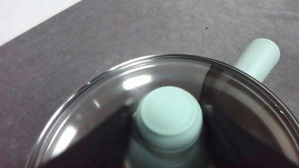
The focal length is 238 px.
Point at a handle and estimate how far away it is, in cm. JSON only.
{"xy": [258, 58], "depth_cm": 22.2}
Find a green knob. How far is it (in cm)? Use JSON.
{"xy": [170, 116], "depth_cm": 10.4}
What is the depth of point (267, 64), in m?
0.223
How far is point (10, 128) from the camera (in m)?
0.309
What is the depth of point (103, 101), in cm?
17.8
